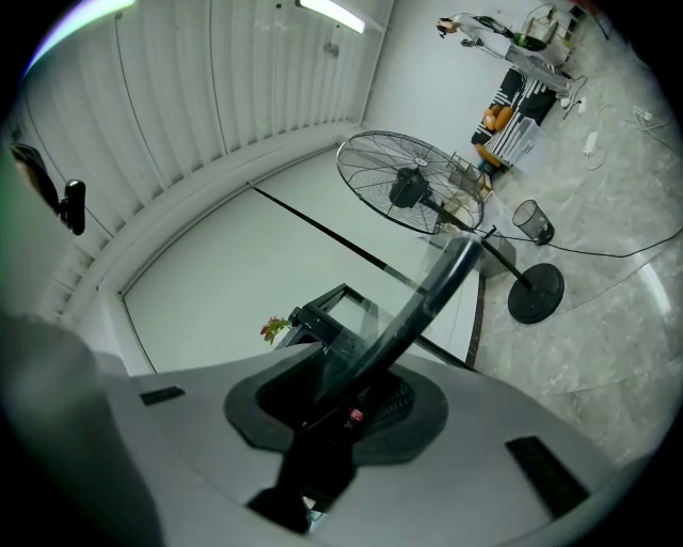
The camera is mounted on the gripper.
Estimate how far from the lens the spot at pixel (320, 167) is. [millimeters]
approx. 1944 mm
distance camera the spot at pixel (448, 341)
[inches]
approx. 35.2 in
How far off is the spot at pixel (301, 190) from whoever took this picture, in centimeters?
approx. 163.5 cm
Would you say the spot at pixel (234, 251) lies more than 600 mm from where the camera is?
yes
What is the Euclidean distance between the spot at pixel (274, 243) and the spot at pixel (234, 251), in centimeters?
approx. 34.2 cm
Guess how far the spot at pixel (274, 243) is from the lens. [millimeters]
approx. 1259 mm
